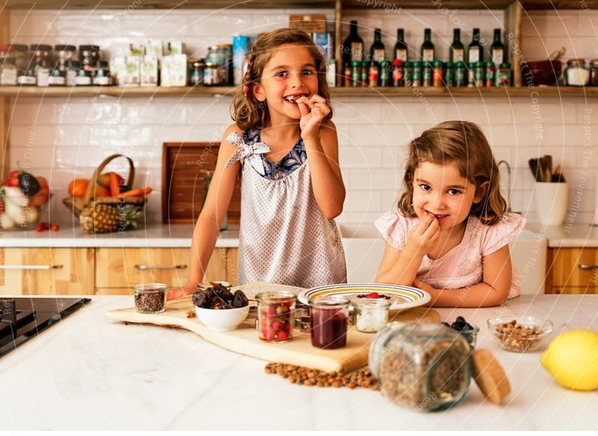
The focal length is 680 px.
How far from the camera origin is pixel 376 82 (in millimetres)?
2995

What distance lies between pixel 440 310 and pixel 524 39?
210cm

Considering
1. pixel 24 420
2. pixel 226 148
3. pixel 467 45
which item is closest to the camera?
pixel 24 420

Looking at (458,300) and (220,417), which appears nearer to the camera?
(220,417)

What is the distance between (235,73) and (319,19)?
0.44 meters

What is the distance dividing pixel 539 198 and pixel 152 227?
5.75 ft

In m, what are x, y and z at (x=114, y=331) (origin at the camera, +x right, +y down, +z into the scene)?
(-0.36, 0.22, 1.31)

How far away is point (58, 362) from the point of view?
1.11 m

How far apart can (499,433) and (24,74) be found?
281 cm

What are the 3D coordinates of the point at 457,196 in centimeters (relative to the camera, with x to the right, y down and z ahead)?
(40, -5, 172)

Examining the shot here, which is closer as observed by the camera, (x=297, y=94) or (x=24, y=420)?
(x=24, y=420)

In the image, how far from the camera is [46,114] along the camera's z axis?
127 inches

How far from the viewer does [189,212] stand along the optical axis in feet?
10.5

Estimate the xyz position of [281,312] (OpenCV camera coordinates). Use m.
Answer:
(-0.03, 0.16, 1.16)

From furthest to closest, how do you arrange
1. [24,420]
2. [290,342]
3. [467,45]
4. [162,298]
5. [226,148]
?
[467,45] > [226,148] > [162,298] > [290,342] > [24,420]

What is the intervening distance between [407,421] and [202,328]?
1.65ft

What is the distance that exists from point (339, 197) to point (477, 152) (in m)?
0.37

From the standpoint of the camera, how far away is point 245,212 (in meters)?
2.00

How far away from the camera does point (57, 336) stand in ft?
4.15

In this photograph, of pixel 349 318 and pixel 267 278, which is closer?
pixel 349 318

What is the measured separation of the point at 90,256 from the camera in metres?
2.68

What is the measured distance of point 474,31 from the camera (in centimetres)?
311

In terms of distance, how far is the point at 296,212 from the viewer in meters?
1.96
